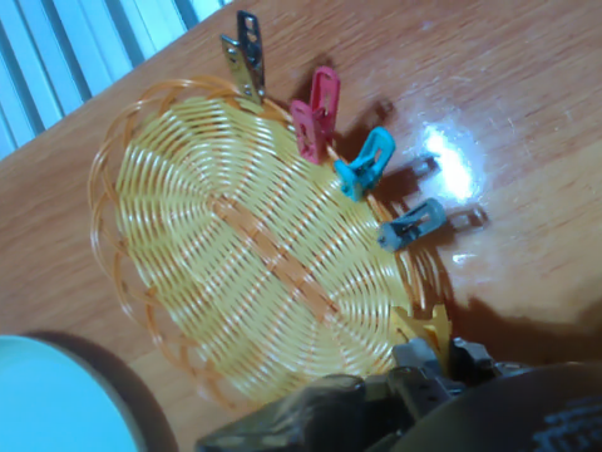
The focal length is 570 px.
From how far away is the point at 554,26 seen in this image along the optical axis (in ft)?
0.89

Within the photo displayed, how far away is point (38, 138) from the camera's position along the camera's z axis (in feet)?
1.31

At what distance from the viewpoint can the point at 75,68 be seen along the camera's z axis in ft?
1.27

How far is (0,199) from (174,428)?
20.1 cm

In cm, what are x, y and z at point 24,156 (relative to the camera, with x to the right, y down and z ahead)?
(-18.8, -4.8, 40.4)

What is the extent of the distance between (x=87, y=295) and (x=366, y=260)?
0.20 meters

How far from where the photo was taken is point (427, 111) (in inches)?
11.68

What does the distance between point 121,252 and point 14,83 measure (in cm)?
16.5

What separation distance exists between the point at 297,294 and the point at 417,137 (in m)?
0.11

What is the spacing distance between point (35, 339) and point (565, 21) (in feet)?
1.16

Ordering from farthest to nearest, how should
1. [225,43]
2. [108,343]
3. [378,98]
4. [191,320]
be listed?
[108,343]
[191,320]
[378,98]
[225,43]

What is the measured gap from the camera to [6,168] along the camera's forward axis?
0.41 metres

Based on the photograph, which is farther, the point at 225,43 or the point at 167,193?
the point at 167,193

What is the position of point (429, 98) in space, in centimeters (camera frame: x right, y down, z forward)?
(6.8, -6.7, 29.6)

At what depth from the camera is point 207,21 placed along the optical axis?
1.129 ft

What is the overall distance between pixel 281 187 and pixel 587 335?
0.18 metres

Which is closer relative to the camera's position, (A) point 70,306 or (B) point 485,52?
(B) point 485,52

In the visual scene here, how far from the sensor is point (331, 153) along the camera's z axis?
27.8cm

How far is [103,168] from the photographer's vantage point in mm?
329

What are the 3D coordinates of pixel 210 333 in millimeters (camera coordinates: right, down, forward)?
(-52, 62, 331)

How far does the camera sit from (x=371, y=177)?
0.25m

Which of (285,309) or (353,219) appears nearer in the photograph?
(353,219)

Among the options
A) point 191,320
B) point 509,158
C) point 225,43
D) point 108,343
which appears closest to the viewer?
point 225,43
